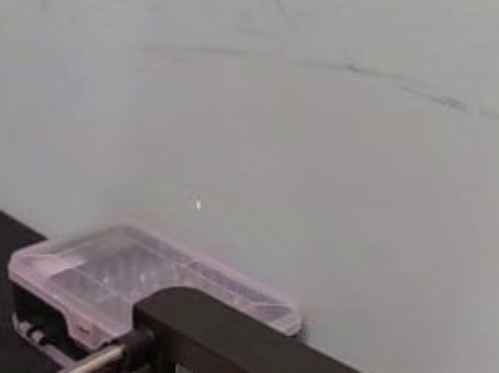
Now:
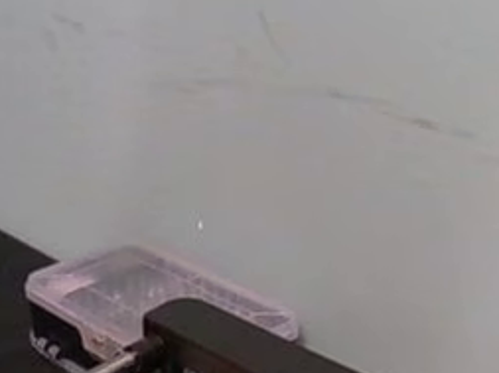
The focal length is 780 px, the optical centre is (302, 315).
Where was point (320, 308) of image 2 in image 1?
[325, 300]
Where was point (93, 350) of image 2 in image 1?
[79, 338]
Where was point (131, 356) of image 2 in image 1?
[118, 349]
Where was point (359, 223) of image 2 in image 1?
[372, 210]
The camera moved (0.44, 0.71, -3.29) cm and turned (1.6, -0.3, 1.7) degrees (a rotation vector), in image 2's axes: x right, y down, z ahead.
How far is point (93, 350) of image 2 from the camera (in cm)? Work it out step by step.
In image 1: (79, 338)
Lens distortion: small
Corrected for the turn = (79, 338) rotated by (-1.6, 0.3, -1.7) degrees = (84, 366)
Disparity in y = 366 − 350 = 16 px
Pixels from centre = 366 − 315 = 51 px
Depth = (focal length × move down − pixels from centre × move ahead) / disparity = (780 × 0.71 − 51 × (-3.29)) / 16 = (553.8 − (-167.79)) / 16 = 721.59 / 16 = 45.1 cm
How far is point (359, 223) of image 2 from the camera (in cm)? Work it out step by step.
In image 1: (372, 210)
Lens distortion: small
Corrected for the turn = (372, 210) rotated by (-1.6, 0.3, -1.7) degrees = (373, 230)
Disparity in x = 373 − 359 = 14 px
Pixels from centre = 373 − 302 = 71 px
Depth = (focal length × move right − pixels from centre × move ahead) / disparity = (780 × 0.44 − 71 × (-3.29)) / 14 = (343.2 − (-233.59)) / 14 = 576.79 / 14 = 41.2 cm
